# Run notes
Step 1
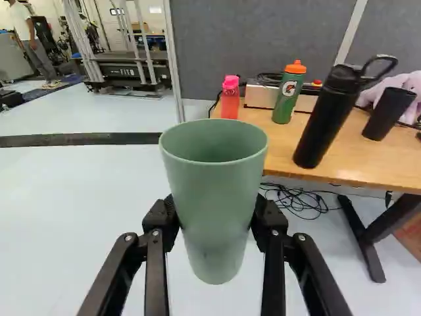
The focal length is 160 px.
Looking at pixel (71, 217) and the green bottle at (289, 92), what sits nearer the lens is the green bottle at (289, 92).
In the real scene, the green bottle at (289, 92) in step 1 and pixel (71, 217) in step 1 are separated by 150.2 centimetres, point to point.
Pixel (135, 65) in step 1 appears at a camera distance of 264.4 centimetres.
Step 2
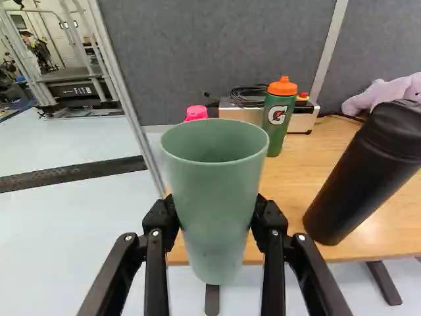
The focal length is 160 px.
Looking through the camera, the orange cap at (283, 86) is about 37.3 centimetres away.
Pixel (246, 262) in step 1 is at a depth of 87.0 centimetres.
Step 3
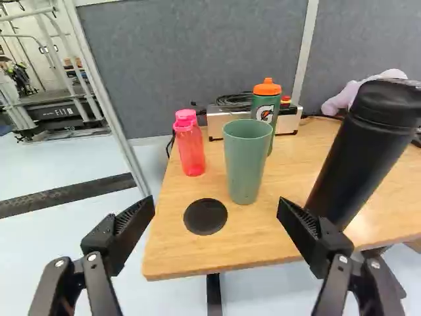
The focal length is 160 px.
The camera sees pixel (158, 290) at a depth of 79.3 centimetres.
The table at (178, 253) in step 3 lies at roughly 27.2 centimetres from the camera.
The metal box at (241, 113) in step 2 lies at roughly 55.5 centimetres from the camera.
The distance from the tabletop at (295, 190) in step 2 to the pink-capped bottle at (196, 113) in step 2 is 30.5 centimetres.
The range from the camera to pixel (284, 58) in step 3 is 64.6 centimetres.
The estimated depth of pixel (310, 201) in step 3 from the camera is 28.4 centimetres.
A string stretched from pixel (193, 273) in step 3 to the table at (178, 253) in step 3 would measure 4.1 centimetres.
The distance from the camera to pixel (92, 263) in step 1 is 86.0 centimetres.
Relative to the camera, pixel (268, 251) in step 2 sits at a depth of 10.9 centimetres.
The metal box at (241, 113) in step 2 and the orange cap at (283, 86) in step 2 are 19.6 centimetres apart.
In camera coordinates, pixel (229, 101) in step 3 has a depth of 66.4 centimetres.
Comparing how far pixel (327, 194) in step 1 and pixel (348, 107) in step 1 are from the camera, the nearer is pixel (348, 107) in step 1.
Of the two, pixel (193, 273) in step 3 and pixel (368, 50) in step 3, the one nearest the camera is pixel (193, 273) in step 3.
